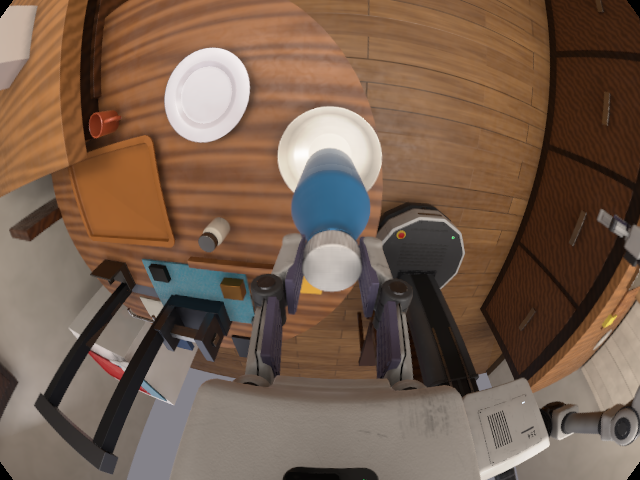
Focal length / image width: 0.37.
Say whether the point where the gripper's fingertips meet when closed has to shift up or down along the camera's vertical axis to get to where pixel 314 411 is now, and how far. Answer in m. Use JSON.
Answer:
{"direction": "down", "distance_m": 0.024}

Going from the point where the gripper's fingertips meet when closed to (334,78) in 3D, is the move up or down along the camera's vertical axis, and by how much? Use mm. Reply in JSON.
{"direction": "up", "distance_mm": 335}

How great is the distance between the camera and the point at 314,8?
766mm

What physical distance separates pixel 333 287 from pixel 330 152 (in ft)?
0.597

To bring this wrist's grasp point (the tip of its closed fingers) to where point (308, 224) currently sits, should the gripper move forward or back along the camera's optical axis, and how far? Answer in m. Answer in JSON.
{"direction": "forward", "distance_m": 0.026}

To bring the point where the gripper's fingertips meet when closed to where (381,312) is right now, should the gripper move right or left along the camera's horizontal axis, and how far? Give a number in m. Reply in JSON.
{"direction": "right", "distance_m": 0.022}

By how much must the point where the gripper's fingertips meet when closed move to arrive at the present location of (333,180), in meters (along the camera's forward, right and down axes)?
(0.040, 0.004, -0.060)

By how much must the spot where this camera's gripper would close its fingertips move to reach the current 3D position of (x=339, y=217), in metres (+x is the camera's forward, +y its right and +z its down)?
(0.018, 0.006, -0.030)

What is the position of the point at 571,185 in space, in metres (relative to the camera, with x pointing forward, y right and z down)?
(0.776, 1.477, -0.320)

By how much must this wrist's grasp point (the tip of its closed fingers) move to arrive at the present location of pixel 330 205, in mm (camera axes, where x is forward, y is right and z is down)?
(24, 0, -38)

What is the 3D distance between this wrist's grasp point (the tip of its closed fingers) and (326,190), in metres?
0.061

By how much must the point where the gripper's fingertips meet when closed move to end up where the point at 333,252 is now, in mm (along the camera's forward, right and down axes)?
(-12, 0, -8)

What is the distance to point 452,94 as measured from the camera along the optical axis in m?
0.951

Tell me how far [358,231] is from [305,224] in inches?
1.52

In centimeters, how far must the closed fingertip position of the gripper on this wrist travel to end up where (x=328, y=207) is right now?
4.3

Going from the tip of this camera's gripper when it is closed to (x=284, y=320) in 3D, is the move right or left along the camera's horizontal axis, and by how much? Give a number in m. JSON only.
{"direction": "left", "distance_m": 0.024}

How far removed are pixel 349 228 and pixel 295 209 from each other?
0.054 m

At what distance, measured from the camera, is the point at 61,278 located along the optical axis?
1061 mm

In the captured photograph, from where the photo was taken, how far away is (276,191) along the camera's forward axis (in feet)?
1.713

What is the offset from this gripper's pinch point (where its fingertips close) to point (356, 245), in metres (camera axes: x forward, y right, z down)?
(0.001, 0.015, -0.011)
